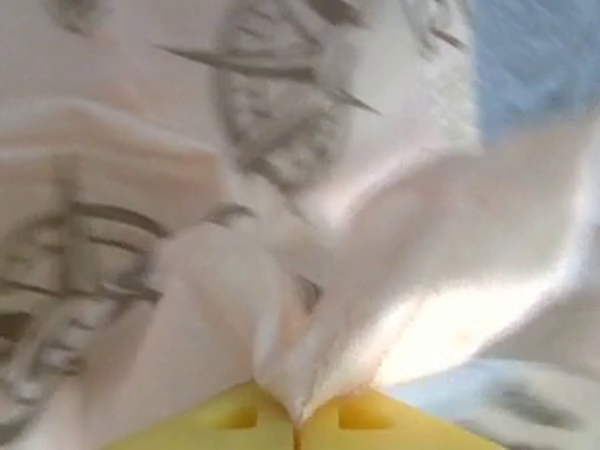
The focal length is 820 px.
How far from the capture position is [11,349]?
17.9 centimetres

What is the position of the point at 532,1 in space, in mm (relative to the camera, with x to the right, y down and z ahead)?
(122, -117, 418)

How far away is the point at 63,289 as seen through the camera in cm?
18.6

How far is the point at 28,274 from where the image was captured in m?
0.18

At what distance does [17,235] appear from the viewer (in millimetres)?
175

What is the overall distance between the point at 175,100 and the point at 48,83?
35mm

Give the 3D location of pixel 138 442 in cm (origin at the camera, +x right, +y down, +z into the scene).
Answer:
(-1.5, 2.0, 7.7)

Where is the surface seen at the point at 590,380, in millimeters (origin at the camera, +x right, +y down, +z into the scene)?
(51, 27, 150)

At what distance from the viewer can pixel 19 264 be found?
6.95 inches

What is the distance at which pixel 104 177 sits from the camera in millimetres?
191

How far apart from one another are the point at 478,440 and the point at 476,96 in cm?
31.5

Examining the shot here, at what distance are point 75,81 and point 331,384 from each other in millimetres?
120

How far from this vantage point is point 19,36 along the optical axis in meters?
0.17

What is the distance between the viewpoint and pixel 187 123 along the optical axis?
204 mm

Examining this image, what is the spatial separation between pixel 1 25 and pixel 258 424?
0.382 ft

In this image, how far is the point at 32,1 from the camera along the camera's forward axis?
0.552 ft
